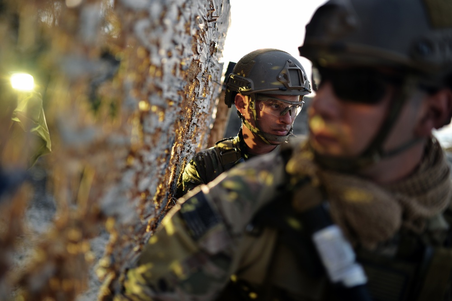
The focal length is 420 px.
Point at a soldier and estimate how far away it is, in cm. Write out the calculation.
Pixel: (256, 111)
Opposite edges: (178, 196), (294, 58)
Apparent size = √((294 - 178)² + (196 - 58)²) = 180 px
True size ≈ 56.4 cm
Depth = focal length · true size / apparent size = 420 · 56.4 / 180 = 131.6 cm
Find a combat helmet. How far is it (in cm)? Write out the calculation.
Pixel: (266, 82)
Opposite edges: (228, 107), (297, 60)
Apparent size = √((297 - 228)² + (107 - 60)²) = 83 px
True size ≈ 26.4 cm
Depth = focal length · true size / apparent size = 420 · 26.4 / 83 = 133.6 cm
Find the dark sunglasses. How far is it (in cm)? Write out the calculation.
Pixel: (355, 83)
Opposite edges: (312, 78), (401, 83)
Apparent size = √((401 - 312)² + (83 - 78)²) = 89 px
True size ≈ 13.4 cm
Depth = focal length · true size / apparent size = 420 · 13.4 / 89 = 63.2 cm
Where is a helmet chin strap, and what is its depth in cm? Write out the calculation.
Pixel: (375, 143)
Opposite edges: (337, 170), (412, 89)
Apparent size = √((412 - 337)² + (170 - 89)²) = 110 px
True size ≈ 16.6 cm
Depth = focal length · true size / apparent size = 420 · 16.6 / 110 = 63.4 cm
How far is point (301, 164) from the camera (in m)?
0.663
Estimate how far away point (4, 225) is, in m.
0.569
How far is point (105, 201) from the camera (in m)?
0.616
